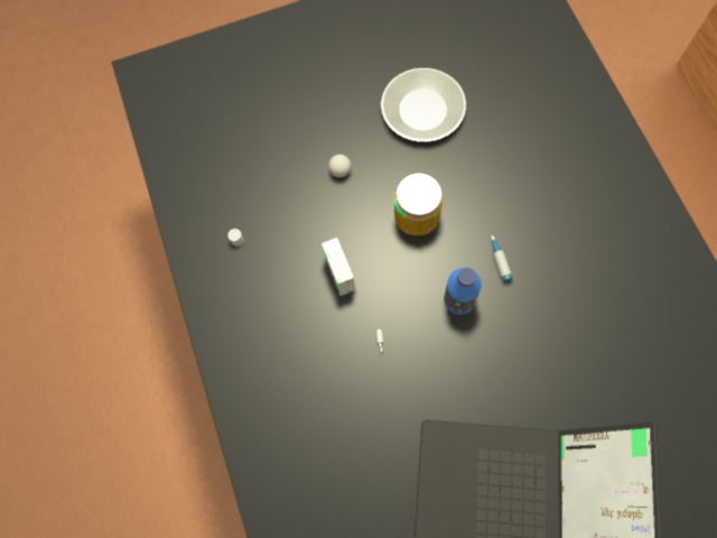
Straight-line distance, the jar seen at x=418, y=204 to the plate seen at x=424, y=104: 0.28 meters.
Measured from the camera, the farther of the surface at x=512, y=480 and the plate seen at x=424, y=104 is the plate seen at x=424, y=104.
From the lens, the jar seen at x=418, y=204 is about 1.22 meters away.
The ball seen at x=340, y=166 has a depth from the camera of 1.32 meters.
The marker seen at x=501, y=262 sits 1.26 meters from the camera.
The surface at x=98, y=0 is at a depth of 2.32 meters.
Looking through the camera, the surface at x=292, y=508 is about 1.16 meters away.
